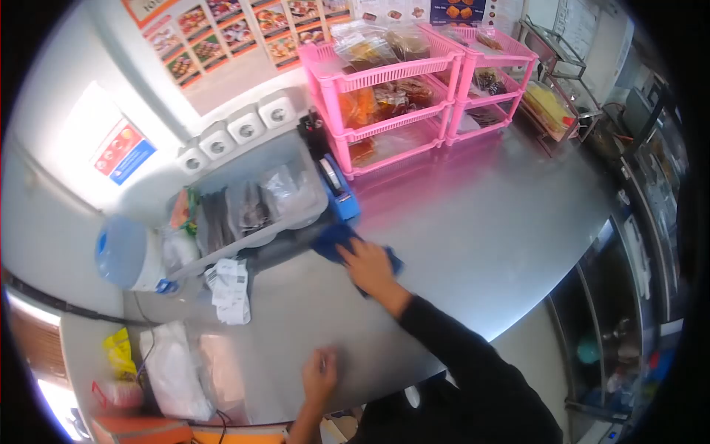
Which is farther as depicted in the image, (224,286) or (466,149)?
(466,149)

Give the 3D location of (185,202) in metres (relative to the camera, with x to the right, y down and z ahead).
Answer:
(-0.466, -0.069, 0.532)

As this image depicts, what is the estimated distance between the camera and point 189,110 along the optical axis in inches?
15.20

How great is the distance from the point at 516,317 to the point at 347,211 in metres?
0.560

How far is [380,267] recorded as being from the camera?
0.462m

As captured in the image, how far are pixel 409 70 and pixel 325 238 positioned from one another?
41.5 cm

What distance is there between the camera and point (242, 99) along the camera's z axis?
0.439 metres

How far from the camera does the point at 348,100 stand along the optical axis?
453mm

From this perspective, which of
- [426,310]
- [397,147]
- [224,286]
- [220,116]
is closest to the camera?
[426,310]

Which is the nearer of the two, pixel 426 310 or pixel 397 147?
pixel 426 310

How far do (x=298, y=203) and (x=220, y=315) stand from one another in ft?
1.158

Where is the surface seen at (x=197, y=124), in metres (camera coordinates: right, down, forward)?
(-0.374, -0.253, 0.434)

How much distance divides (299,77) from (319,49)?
3.50 inches

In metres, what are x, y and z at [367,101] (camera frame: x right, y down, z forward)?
(0.043, -0.270, 0.441)

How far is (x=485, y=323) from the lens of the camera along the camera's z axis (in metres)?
0.491

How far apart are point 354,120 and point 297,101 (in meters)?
0.206

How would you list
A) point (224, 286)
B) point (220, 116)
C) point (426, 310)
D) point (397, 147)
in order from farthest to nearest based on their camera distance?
point (397, 147) → point (224, 286) → point (220, 116) → point (426, 310)

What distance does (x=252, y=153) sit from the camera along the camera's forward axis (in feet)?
2.131

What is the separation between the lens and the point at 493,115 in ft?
1.919

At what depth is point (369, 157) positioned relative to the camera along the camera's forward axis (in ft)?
2.063

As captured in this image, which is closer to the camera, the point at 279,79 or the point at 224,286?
the point at 279,79

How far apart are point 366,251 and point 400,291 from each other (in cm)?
11.1

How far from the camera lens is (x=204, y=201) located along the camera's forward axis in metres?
0.604
